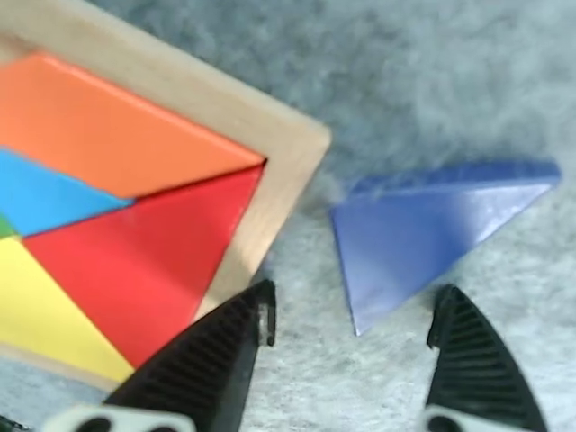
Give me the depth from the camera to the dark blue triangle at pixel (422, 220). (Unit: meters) 0.093 m
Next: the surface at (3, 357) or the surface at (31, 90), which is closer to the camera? The surface at (31, 90)
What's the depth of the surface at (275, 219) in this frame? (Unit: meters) 0.093 m
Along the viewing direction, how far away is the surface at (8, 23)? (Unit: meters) 0.075 m
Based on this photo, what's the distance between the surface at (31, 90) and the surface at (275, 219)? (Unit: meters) 0.056 m
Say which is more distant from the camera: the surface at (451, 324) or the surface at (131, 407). The surface at (451, 324)
